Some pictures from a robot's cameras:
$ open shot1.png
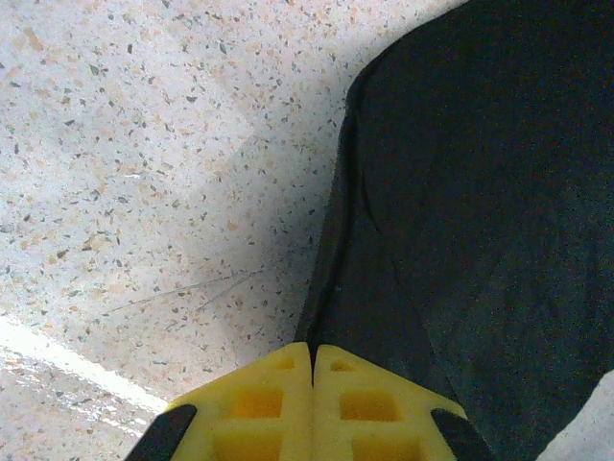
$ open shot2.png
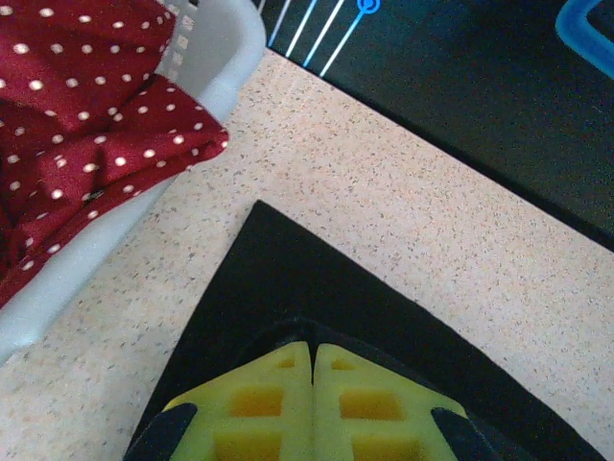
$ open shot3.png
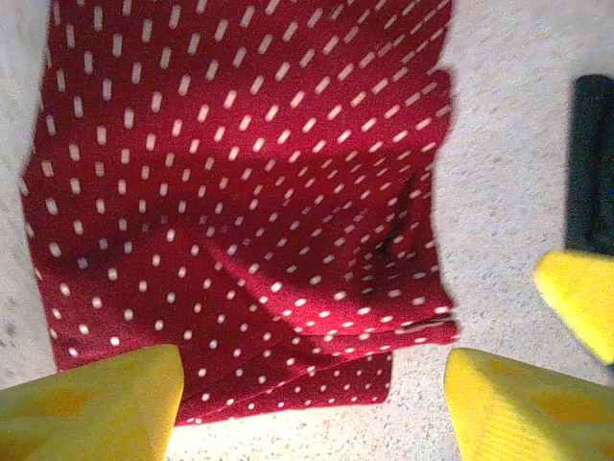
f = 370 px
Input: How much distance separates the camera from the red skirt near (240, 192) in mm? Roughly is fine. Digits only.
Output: 180
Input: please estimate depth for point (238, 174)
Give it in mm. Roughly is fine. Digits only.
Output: 175
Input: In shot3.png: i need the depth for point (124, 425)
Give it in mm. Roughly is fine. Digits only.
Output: 68
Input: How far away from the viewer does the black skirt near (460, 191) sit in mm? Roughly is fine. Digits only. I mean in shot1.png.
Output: 230
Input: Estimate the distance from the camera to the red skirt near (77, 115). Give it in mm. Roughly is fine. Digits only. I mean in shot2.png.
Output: 147
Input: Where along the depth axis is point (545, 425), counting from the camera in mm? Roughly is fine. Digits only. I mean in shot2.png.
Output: 339
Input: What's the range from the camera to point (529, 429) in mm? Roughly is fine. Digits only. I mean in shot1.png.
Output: 331
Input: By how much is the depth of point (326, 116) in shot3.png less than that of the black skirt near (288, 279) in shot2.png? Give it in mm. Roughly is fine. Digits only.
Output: 116
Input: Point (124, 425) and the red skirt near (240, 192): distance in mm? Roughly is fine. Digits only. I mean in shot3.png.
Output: 124
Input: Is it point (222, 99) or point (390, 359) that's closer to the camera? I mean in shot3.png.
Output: point (222, 99)
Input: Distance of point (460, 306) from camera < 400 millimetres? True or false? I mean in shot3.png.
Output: true
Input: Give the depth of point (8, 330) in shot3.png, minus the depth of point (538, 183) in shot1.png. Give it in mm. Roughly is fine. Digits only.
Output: -102
